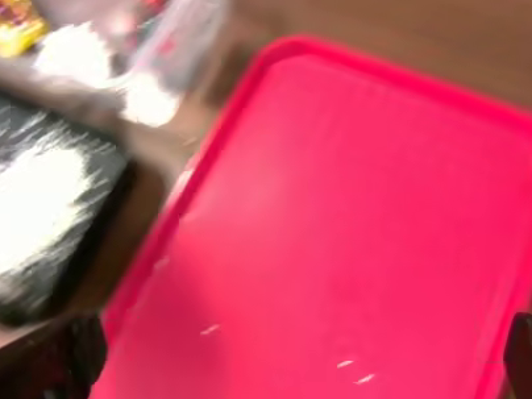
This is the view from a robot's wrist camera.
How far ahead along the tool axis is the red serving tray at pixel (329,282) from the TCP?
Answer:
217 millimetres
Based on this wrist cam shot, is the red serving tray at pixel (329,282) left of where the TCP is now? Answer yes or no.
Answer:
No
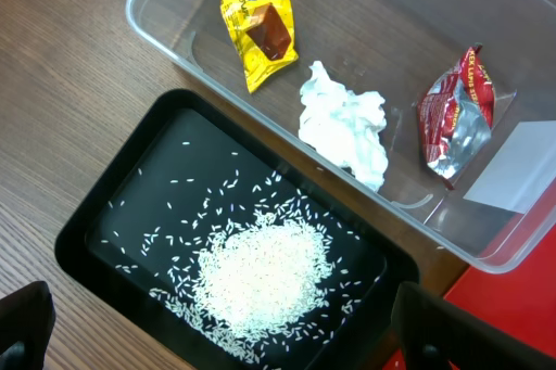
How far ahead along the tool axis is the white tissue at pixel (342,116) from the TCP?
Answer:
217 millimetres
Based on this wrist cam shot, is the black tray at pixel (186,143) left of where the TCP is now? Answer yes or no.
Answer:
Yes
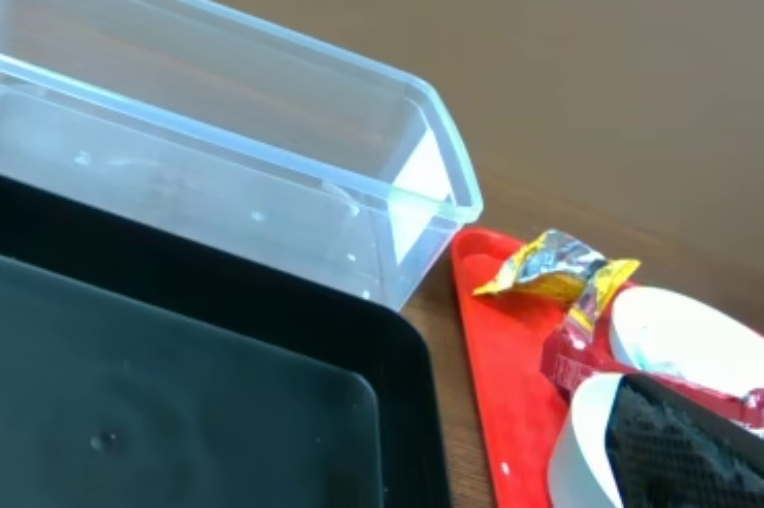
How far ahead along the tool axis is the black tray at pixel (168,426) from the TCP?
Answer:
138 millimetres
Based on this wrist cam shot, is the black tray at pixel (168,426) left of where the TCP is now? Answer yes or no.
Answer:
Yes
